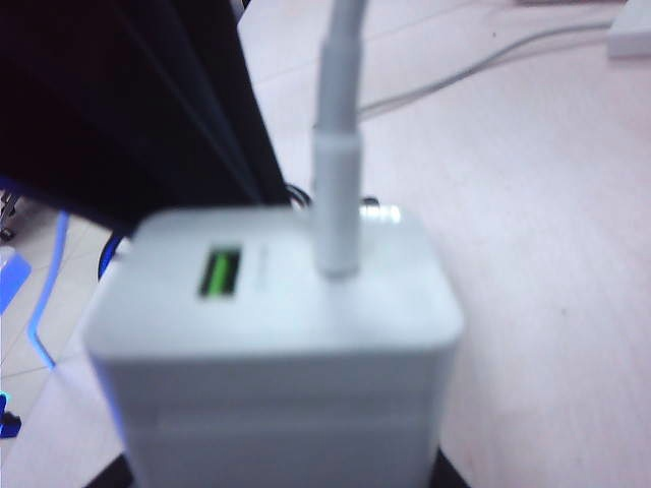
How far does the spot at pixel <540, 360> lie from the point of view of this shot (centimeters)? The depth is 15.1 centimeters.
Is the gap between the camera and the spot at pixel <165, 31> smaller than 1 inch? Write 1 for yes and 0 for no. 0
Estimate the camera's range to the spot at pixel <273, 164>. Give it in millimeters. Around 87 millimeters.
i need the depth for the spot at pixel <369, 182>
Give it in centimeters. Roughly 26.4 centimeters from the viewpoint.
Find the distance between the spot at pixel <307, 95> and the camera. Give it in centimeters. Approximately 39.7 centimeters.
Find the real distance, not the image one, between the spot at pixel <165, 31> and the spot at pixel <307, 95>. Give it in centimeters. The distance is about 33.7 centimeters.
